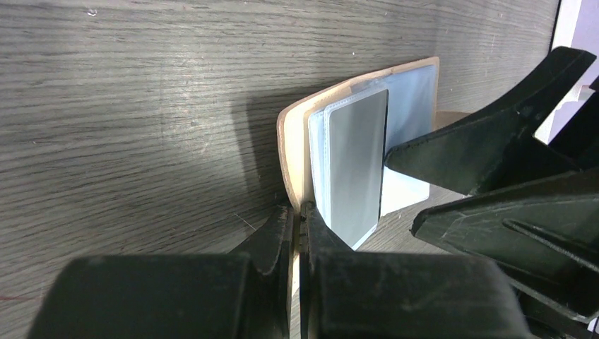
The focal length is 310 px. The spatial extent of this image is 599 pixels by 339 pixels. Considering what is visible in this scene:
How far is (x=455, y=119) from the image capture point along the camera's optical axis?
225mm

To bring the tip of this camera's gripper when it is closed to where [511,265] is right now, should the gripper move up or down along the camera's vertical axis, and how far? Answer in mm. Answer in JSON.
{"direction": "down", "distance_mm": 25}

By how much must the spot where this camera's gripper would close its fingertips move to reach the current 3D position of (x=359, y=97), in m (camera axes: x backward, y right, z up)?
(-0.002, 0.032, 0.055)

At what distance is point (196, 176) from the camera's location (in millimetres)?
113

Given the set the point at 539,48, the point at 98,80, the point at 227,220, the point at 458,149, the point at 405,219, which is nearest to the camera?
the point at 98,80

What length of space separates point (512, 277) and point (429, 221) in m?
0.049

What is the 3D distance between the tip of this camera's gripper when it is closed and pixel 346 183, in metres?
0.032

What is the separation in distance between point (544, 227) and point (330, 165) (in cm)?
9.3

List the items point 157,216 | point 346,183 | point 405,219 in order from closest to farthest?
point 157,216 → point 346,183 → point 405,219

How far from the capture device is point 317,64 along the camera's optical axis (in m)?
0.139

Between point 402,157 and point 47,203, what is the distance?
169mm

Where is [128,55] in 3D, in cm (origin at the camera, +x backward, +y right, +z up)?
(-8.7, -4.9, 3.4)

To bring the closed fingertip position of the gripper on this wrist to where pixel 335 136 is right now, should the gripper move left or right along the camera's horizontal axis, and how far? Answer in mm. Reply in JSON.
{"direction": "right", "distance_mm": 19}

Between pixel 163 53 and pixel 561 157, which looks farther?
pixel 561 157

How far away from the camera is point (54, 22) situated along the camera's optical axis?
7.5 cm

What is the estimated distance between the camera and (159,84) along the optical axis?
0.095 metres

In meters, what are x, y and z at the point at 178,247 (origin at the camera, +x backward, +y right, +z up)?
(-0.116, -0.046, -0.029)

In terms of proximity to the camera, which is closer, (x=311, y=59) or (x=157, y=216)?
(x=157, y=216)

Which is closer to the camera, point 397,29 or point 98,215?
point 98,215

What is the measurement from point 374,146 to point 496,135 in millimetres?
75

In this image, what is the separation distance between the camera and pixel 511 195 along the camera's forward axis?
0.402 ft

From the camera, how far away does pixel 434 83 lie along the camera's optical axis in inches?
8.17

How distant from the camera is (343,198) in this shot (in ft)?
0.532

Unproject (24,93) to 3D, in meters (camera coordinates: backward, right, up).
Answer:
(-0.074, -0.068, 0.019)

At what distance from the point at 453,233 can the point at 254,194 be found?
0.088 meters

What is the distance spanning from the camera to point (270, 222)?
11.0 centimetres

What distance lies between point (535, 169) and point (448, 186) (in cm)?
4.7
